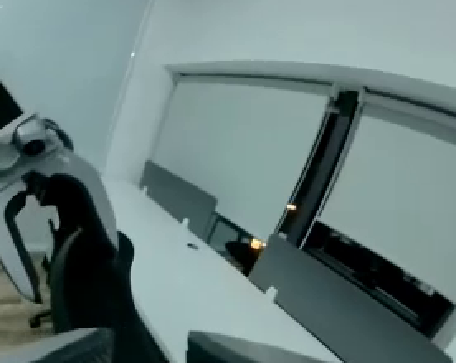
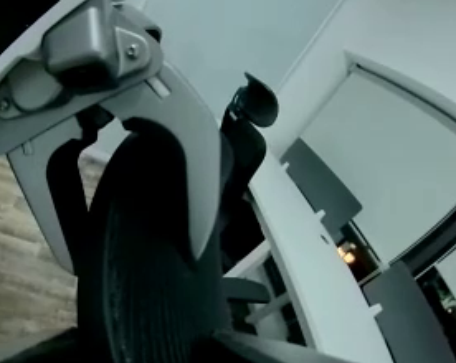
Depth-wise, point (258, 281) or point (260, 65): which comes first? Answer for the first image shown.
point (258, 281)
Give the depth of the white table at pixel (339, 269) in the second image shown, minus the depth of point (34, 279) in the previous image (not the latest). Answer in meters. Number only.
1.08
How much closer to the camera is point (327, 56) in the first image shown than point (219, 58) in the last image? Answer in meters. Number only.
0.61
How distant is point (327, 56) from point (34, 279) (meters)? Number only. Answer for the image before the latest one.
1.33
